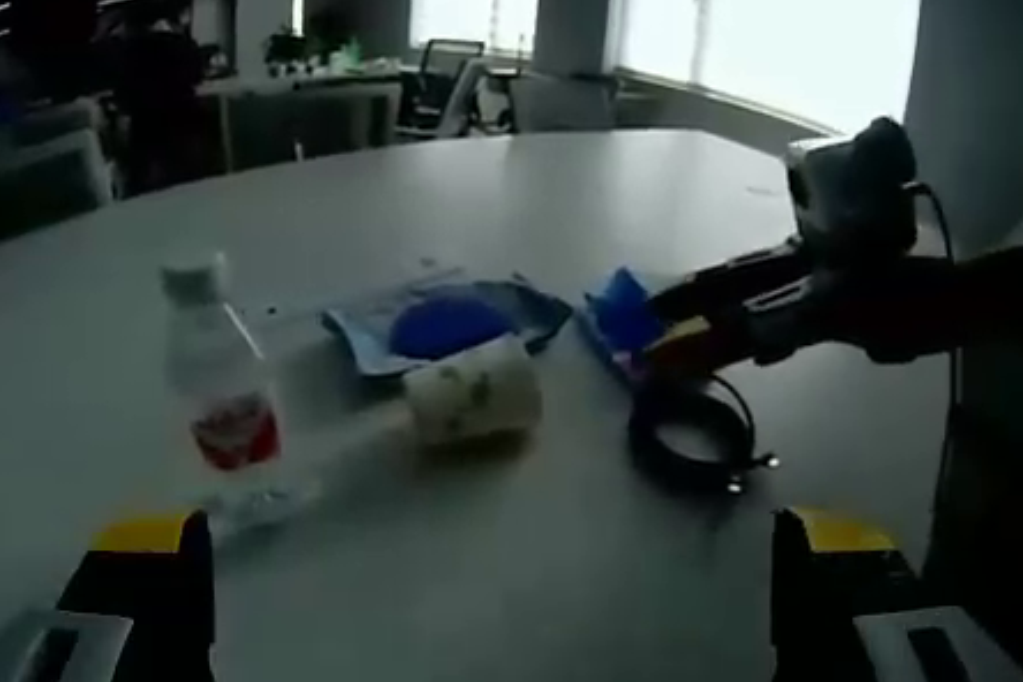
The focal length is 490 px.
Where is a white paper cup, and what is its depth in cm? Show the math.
Location: (480, 392)
Edge pixels: (413, 413), (536, 375)
Size in pixels = √((536 - 413)² + (413 - 375)²) = 129 px
Real size ≈ 8.7 cm
Depth = focal length × real size / size in pixels = 490 × 8.7 / 129 = 33.0 cm
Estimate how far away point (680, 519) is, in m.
0.292
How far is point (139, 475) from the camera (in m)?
0.273
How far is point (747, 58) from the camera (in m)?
2.034
